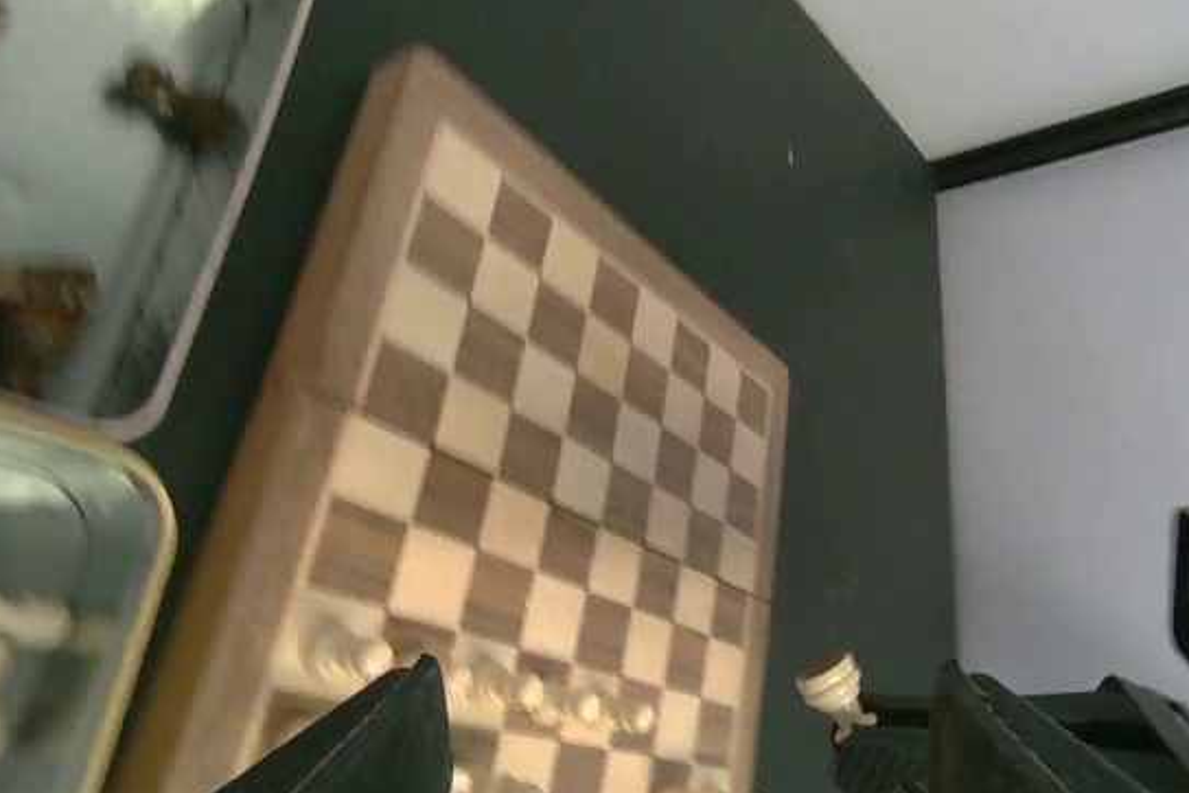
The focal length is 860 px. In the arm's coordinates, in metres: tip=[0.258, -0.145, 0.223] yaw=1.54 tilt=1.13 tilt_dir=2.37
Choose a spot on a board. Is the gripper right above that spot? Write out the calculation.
Board: at (515, 441)
Going straight down, the gripper lands at: (82, 687)
Error right in the picture ≈ 0.140 m
Error up in the picture ≈ 0.091 m
Picture right, in the arm's axes = (cos(yaw), sin(yaw)) = (cos(1.54), sin(1.54)) = (0.031, 1.000)
Picture up, in the arm's axes = (-sin(yaw), cos(yaw)) = (-1.000, 0.031)
Move = error right * picture right + error up * picture up = 0.140 * (0.031, 1.000) + 0.091 * (-1.000, 0.031) = (-0.087, 0.143) m
New position = tip + move = (0.258, -0.145) + (-0.087, 0.143) = (0.171, -0.002) m
Length of the move = sqrt((-0.087)^2 + 0.143^2) = 0.167 m
Lined up (within 0.02 m)? 0.167 >= 0.02, so no
